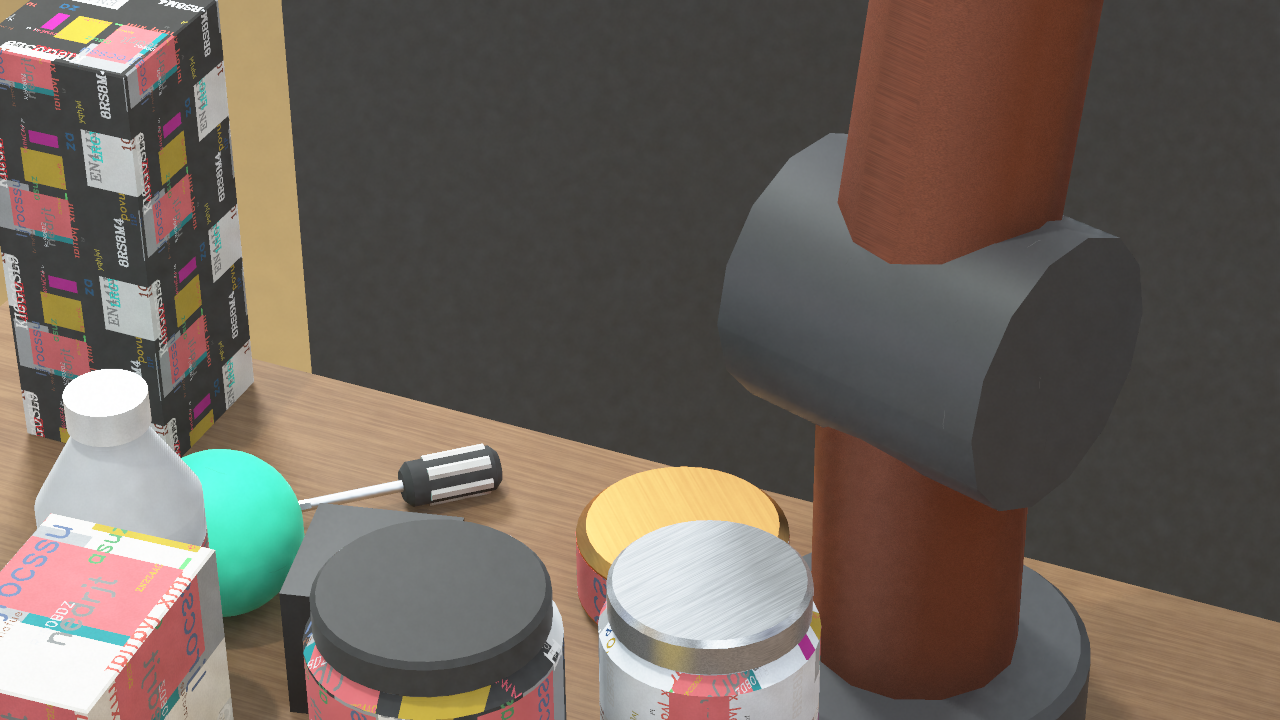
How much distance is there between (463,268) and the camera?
167.0 cm

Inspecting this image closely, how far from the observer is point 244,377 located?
1.356 metres

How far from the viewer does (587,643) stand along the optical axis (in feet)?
3.976

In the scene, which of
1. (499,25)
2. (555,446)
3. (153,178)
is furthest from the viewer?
(499,25)

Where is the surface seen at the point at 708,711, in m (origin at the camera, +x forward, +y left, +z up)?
(1.029, -0.023, -0.118)

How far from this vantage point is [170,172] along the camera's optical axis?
1255 millimetres

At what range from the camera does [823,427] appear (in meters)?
1.094

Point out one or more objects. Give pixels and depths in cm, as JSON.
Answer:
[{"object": "jar", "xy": [709, 628], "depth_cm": 102.4}]

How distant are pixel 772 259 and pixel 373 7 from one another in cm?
59.2

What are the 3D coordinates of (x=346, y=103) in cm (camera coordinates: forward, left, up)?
(164.4, 15.7, 13.7)

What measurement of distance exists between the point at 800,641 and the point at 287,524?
0.252 meters

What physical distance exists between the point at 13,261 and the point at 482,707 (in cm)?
38.0

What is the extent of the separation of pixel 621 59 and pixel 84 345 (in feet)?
1.228

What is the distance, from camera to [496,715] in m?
1.009

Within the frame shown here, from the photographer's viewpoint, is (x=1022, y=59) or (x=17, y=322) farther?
(x=17, y=322)

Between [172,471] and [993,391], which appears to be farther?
[172,471]

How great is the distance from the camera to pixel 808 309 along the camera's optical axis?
1.051 meters

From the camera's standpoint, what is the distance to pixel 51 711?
0.937m
